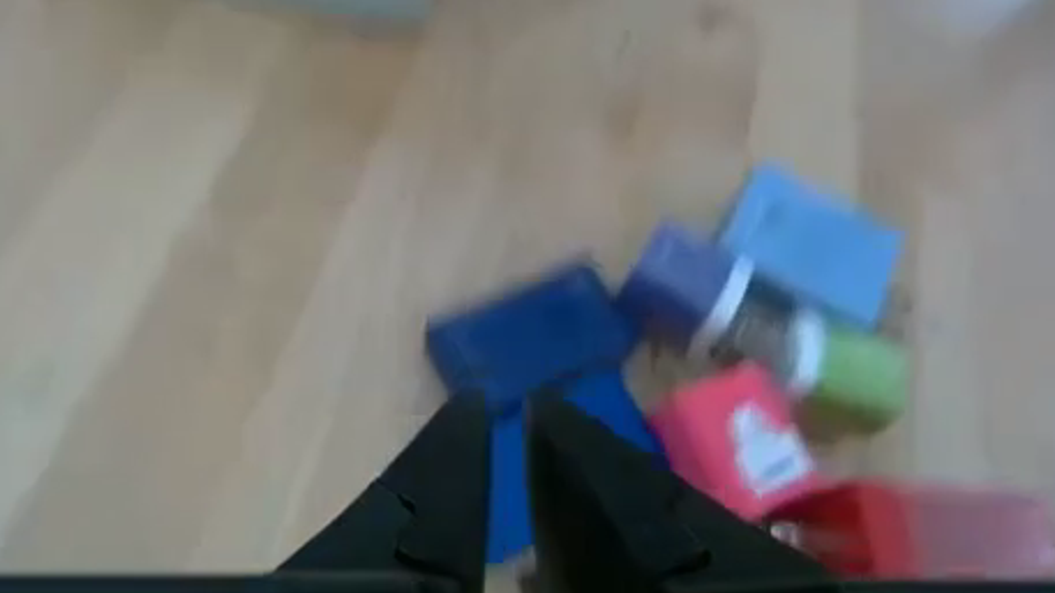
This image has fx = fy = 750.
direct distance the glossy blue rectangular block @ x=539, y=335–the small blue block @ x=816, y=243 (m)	0.106
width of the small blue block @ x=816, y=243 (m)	0.058
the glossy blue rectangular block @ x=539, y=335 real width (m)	0.031
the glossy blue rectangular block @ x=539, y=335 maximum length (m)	0.061
